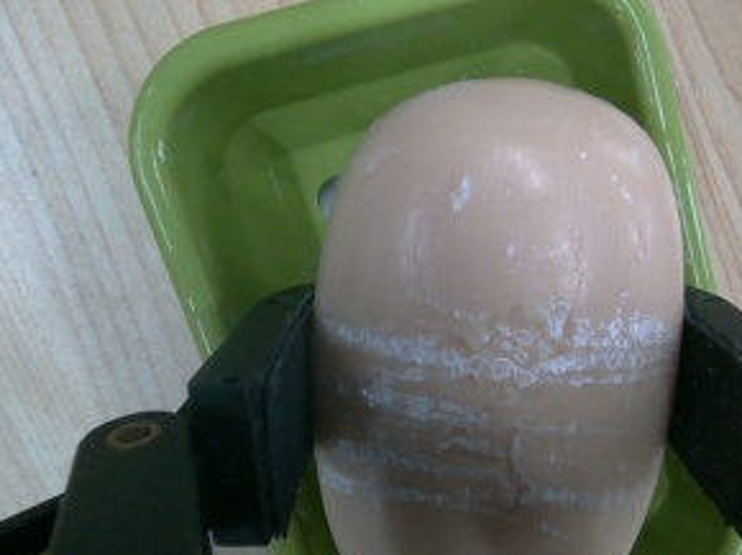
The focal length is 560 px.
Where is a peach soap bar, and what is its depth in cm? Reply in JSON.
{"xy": [502, 320], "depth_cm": 7.5}
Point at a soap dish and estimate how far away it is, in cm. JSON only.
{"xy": [188, 141], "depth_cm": 9.8}
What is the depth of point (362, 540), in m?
0.089
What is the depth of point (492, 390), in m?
0.077
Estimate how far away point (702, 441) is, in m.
0.084
